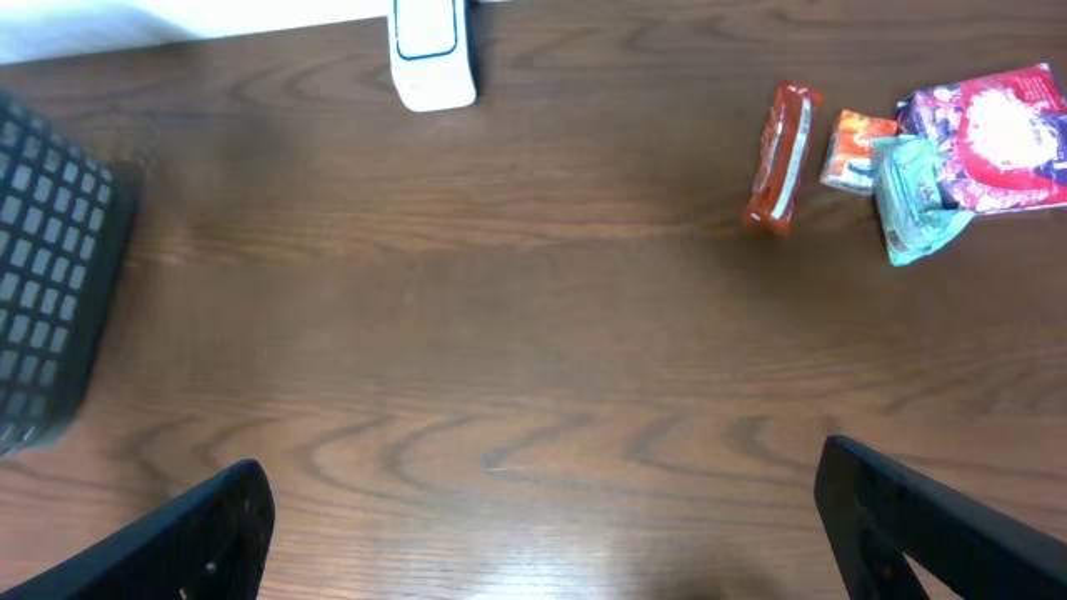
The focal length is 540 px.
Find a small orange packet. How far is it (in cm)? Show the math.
Pixel: (787, 130)
Edge pixels: (761, 152), (802, 162)
Span in the image = √((802 − 761)² + (162 − 152)²) = 42 px
Physical span ≈ 4.0 cm
Depth = focal length × physical span ÷ span in the image = 540 × 4.0 ÷ 42 = 51.4 cm
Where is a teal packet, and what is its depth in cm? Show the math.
Pixel: (921, 224)
Edge pixels: (909, 136), (935, 250)
Span in the image = √((935 − 909)² + (250 − 136)²) = 117 px
Physical span ≈ 10.2 cm
Depth = focal length × physical span ÷ span in the image = 540 × 10.2 ÷ 117 = 47.1 cm
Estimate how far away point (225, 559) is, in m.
0.083
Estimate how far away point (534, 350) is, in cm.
54.2
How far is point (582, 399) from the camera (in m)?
0.519
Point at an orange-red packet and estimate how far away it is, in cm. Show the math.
Pixel: (851, 169)
Edge pixels: (848, 191), (868, 117)
Span in the image = √((868 − 848)² + (191 − 117)²) = 77 px
Physical span ≈ 7.6 cm
Depth = focal length × physical span ÷ span in the image = 540 × 7.6 ÷ 77 = 53.3 cm
